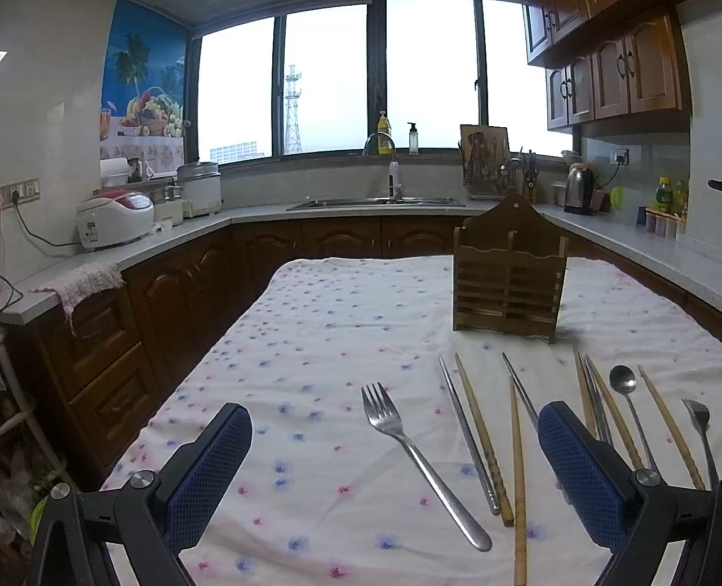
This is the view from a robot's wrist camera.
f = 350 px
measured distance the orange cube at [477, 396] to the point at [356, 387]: not in frame
the rice cooker at [115, 219] distance from viewpoint: 1.13 m
